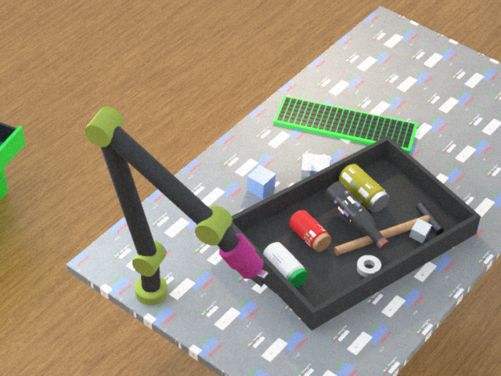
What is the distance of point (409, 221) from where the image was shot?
326.4 cm

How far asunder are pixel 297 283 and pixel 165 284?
13.96 inches

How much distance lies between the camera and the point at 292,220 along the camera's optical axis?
322.0cm

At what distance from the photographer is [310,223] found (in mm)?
3193

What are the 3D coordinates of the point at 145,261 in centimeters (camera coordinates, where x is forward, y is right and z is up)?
(293.6, -26.8, -18.8)

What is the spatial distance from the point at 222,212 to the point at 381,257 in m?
0.65

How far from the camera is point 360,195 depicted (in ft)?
10.81

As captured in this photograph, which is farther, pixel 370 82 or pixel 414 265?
pixel 370 82

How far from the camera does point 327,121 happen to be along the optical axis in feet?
11.68

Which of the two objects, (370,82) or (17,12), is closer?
(370,82)

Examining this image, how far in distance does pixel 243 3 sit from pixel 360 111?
1753mm

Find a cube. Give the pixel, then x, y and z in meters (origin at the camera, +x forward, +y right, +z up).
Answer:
[261, 182], at (3.310, 0.031, 0.017)

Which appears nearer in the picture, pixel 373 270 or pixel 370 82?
pixel 373 270

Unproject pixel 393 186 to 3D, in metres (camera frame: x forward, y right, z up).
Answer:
(3.390, 0.423, 0.006)

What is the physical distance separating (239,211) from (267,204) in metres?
0.11

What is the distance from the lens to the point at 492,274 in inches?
162.02

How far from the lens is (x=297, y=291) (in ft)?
9.88

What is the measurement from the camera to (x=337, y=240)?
3.23m
